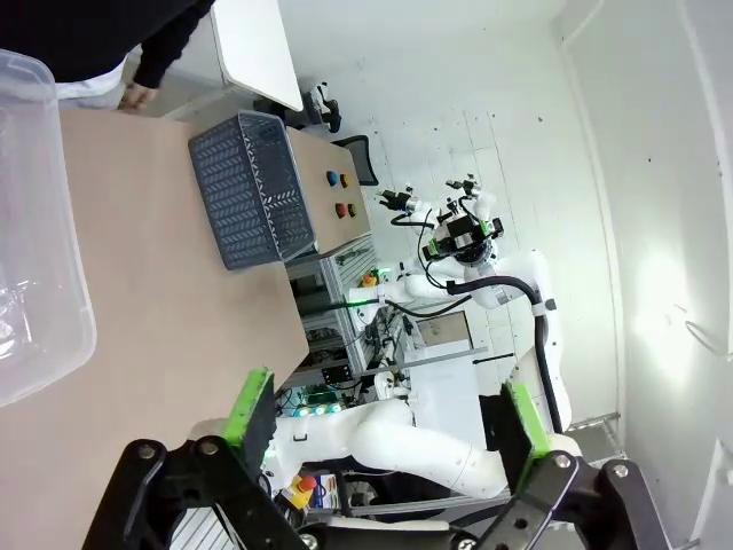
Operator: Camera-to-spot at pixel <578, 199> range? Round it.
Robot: 10 feet
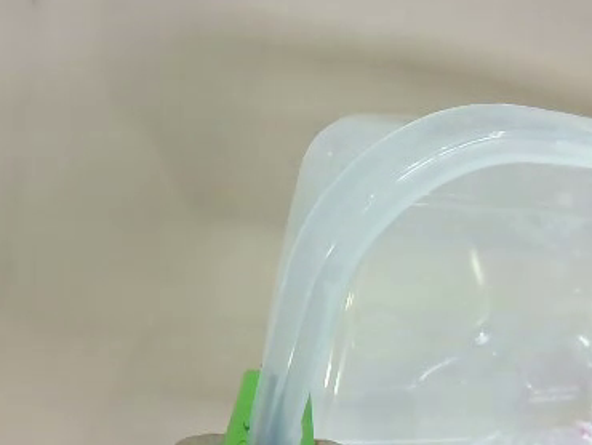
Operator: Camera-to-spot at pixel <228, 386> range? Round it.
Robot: 1 foot
